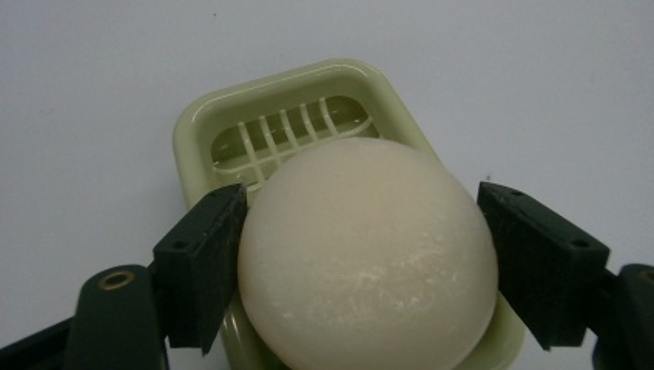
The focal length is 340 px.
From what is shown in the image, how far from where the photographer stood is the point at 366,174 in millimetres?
81

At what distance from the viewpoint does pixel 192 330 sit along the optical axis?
0.221ft

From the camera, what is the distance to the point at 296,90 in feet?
0.440

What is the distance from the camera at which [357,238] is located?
7.3cm

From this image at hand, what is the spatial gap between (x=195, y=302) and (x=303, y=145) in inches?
3.27

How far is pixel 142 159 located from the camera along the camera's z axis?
0.149 m

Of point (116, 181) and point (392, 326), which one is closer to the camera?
point (392, 326)

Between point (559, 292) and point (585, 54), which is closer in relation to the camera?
point (559, 292)

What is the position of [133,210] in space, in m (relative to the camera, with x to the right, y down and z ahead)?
(-0.081, 0.011, 0.139)

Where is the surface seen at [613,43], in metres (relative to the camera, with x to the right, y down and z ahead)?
(0.166, -0.082, 0.194)

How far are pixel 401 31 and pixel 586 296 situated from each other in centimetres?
16.6

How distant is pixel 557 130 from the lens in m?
0.166

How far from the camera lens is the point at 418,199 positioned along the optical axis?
78mm

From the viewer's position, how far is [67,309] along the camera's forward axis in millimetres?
122

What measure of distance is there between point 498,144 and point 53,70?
22.6 centimetres

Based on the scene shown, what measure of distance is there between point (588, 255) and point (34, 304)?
17.1 cm

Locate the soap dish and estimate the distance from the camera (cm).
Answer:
[201,130], 12.3 cm

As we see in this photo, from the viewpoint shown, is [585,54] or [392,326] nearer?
[392,326]
